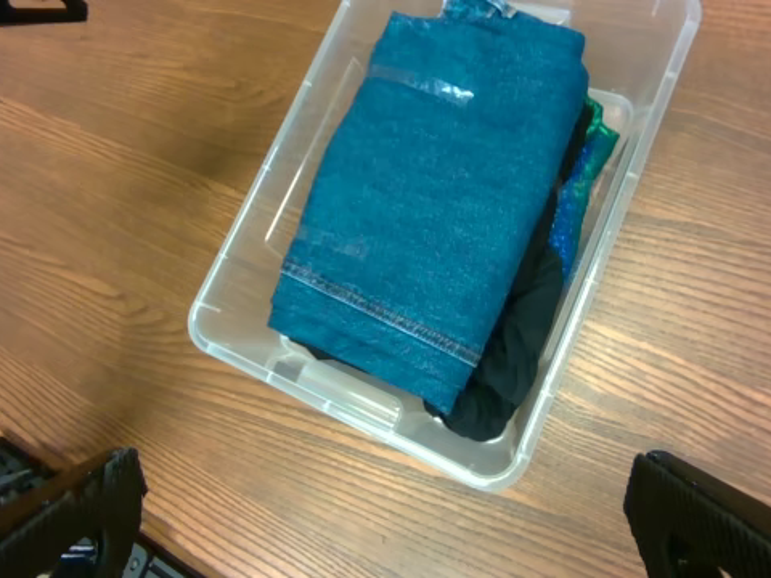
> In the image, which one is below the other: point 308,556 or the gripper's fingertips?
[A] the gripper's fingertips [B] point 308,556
[B]
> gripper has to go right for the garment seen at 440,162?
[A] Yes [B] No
[A]
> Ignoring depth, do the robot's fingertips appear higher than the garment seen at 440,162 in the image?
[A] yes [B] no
[B]
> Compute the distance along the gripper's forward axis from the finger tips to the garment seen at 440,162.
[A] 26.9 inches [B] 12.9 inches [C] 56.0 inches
[B]
